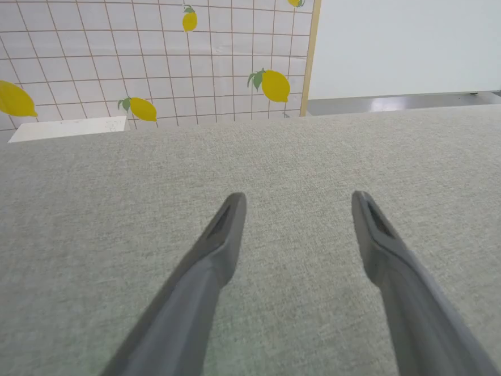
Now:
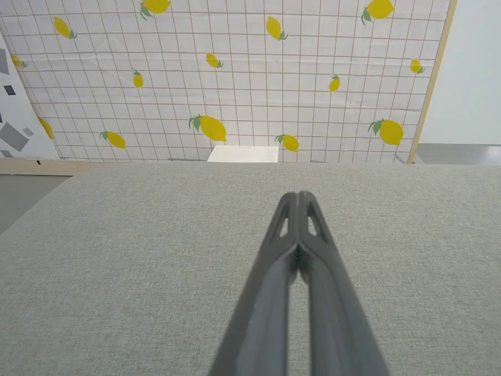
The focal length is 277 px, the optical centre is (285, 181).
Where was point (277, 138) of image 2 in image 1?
[120, 103]
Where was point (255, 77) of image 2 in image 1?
[59, 8]
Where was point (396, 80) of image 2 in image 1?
[272, 16]
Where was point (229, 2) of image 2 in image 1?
out of view
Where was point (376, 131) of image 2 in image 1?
[257, 85]
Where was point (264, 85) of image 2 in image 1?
[78, 23]
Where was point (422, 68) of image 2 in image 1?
[301, 1]
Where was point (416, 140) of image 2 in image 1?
[305, 95]
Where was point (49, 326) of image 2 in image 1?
out of view
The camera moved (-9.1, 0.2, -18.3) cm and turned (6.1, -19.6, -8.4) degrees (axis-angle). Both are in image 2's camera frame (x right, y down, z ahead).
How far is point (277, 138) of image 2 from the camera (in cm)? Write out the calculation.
In image 1: (120, 103)
Lens distortion: small
Corrected for the turn = (120, 103) rotated by (-6.1, 19.6, 8.4) degrees = (241, 128)
Shift in x = 241 − 277 = -36 px
Pixels from centre = 241 − 285 = -44 px
Depth = (focal length × move right − pixels from centre × move ahead) ÷ shift = (277 × (-9.1) − (-44) × (-18.3)) ÷ (-36) = (-2520.7 − 805.2) ÷ (-36) = -3325.9 ÷ (-36) = 92.4 cm
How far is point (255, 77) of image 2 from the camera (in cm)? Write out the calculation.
In image 1: (59, 8)
Lens distortion: too large to triangulate
Estimated depth ≈ 82.9 cm
